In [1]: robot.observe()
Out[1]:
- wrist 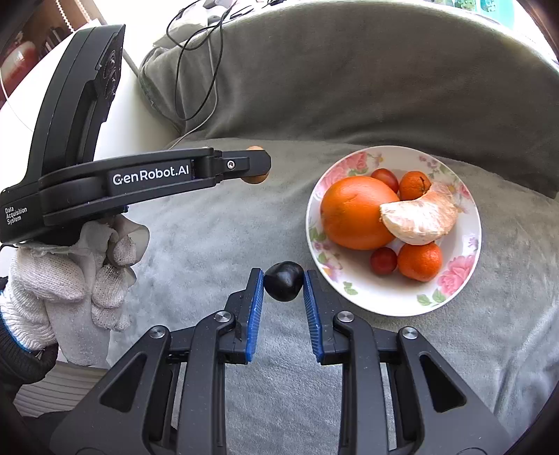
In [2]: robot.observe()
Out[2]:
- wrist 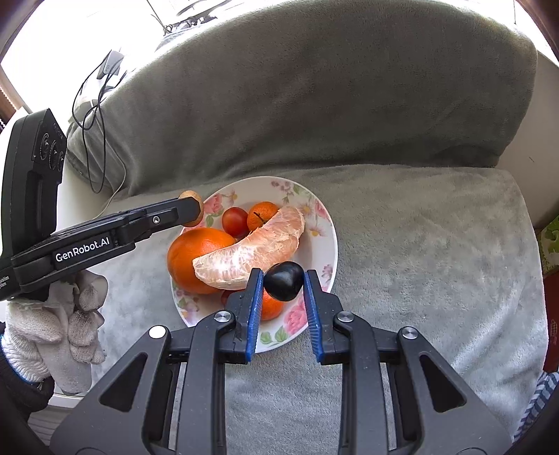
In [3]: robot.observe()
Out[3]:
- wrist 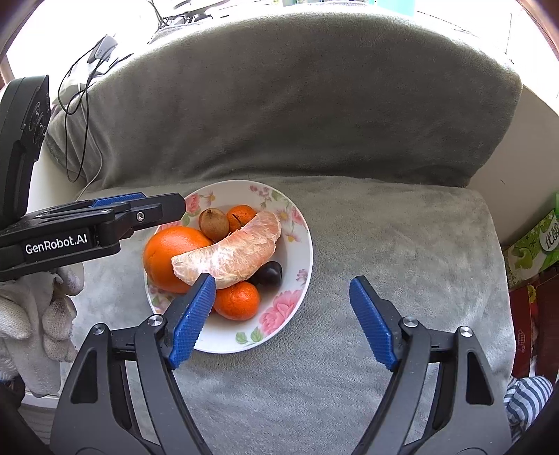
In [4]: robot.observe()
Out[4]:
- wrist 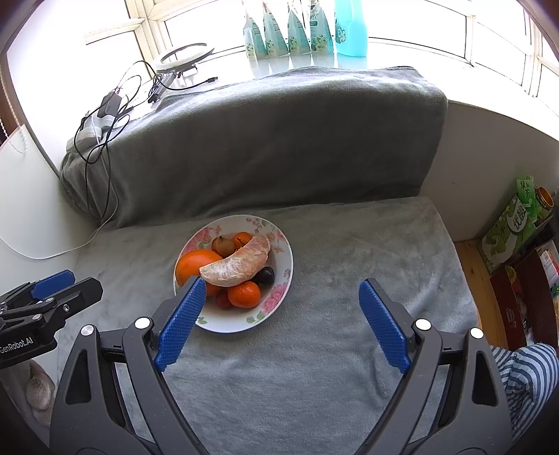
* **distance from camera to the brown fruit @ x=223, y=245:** 278 millimeters
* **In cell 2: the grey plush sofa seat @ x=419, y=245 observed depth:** 174 millimeters
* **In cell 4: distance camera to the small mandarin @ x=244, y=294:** 243 millimeters
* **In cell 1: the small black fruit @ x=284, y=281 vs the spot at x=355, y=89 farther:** The spot at x=355, y=89
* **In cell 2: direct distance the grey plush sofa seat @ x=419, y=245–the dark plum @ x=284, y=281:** 146 millimeters
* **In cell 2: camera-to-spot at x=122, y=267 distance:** 293 millimeters
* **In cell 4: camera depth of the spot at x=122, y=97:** 360 millimeters
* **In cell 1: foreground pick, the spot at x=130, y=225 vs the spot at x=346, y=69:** The spot at x=130, y=225
